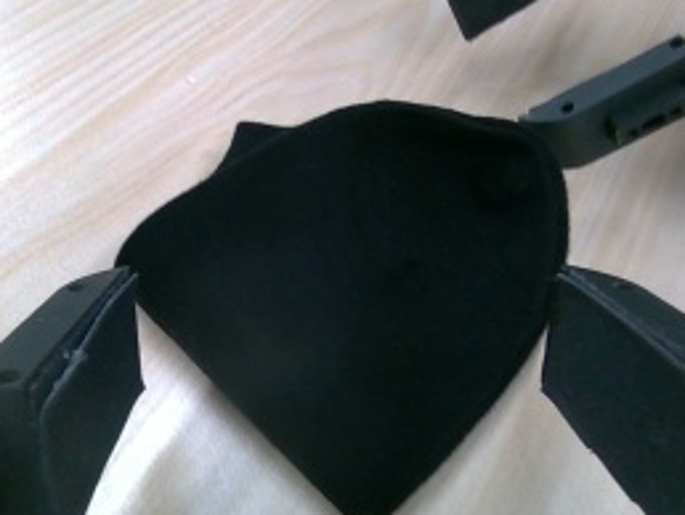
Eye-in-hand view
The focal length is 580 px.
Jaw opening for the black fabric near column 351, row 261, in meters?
Best guess: 0.096 meters.
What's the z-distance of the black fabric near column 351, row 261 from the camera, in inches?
Roughly 5.8 inches.
